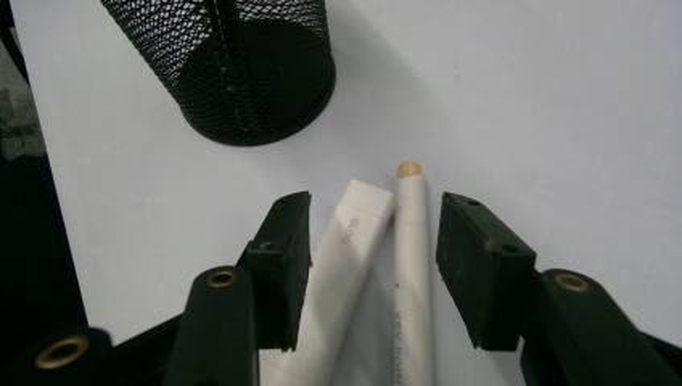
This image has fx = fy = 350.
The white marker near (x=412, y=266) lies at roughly 128 mm from the camera.
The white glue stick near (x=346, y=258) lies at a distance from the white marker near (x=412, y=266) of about 26 mm.
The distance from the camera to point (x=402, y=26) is 195 mm.
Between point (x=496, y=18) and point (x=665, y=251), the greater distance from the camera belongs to point (x=496, y=18).
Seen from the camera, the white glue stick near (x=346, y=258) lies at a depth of 121 mm.
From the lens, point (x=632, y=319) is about 125 mm away.
